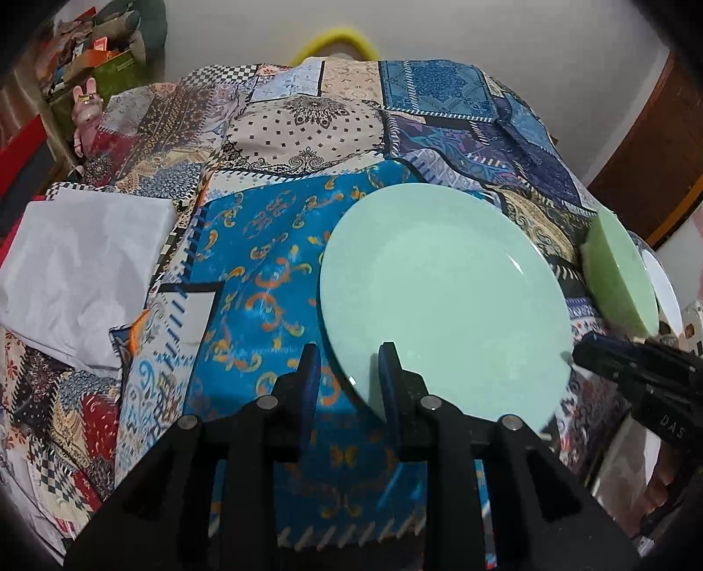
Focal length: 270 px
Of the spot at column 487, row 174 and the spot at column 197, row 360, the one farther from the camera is the spot at column 487, row 174.
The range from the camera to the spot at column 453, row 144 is 10.4 inches.
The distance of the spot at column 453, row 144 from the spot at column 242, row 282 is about 10.5 inches.
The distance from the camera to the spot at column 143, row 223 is 11.0 inches.
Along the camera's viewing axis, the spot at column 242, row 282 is 5.8 inches out.
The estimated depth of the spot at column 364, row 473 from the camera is 4.0 inches.
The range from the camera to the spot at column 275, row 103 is 13.7 inches.
